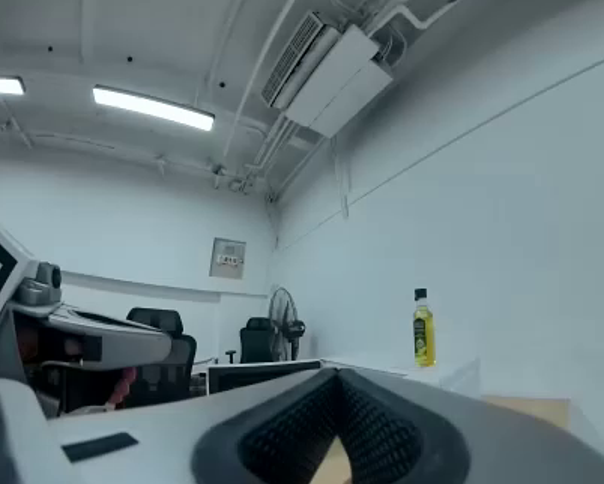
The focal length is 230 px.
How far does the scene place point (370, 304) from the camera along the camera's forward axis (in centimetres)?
151.9

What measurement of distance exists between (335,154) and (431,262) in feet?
5.051

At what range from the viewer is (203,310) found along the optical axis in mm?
2949

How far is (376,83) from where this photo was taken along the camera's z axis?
1.530 metres

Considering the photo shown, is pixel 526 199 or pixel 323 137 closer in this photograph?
pixel 526 199

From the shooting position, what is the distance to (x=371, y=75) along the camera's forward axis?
1.475 m

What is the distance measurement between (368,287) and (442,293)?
1.939ft

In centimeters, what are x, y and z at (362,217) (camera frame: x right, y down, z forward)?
(49.0, -20.5, 179.1)

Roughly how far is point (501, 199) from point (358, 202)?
1.161 m

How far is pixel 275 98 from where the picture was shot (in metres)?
1.835

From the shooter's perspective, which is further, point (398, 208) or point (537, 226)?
point (398, 208)

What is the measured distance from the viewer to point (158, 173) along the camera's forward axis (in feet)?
10.243

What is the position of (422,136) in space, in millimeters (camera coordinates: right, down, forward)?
(814, -753, 1355)

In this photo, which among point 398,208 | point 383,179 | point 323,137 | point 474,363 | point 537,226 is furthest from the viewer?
point 323,137

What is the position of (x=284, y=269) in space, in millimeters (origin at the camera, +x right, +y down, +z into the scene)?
(-235, 371, 3041)

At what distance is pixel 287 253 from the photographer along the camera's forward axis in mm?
3058

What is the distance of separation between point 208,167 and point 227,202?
1.944 feet

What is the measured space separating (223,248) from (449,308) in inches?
116.58

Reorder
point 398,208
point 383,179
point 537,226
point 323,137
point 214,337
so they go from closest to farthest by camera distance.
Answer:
point 537,226
point 398,208
point 383,179
point 323,137
point 214,337

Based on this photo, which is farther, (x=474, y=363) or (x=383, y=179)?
(x=383, y=179)

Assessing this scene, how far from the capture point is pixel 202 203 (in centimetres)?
328.8

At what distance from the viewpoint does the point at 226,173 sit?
2.871 meters

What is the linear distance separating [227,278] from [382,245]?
7.705 ft
